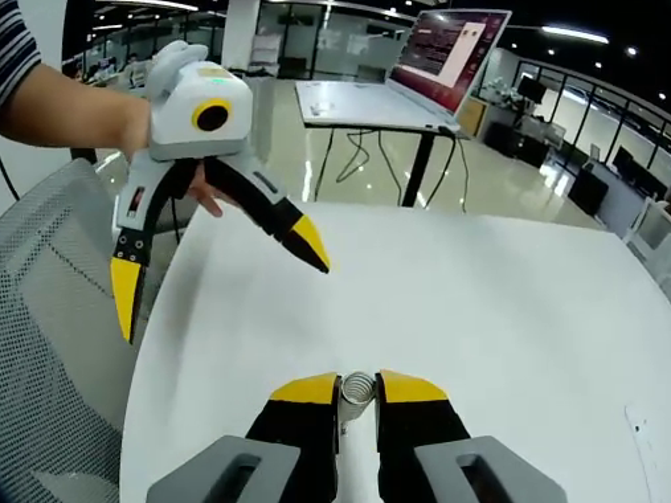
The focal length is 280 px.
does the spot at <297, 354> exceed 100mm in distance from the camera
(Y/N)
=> Y
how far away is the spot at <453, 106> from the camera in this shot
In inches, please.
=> It's 15.8in away.
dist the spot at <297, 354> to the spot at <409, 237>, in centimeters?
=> Somewhere around 25.0cm.
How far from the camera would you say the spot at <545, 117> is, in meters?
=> That's 3.881m.
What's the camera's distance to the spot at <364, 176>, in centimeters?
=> Around 248.6cm.
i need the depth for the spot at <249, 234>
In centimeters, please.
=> About 37.2cm.
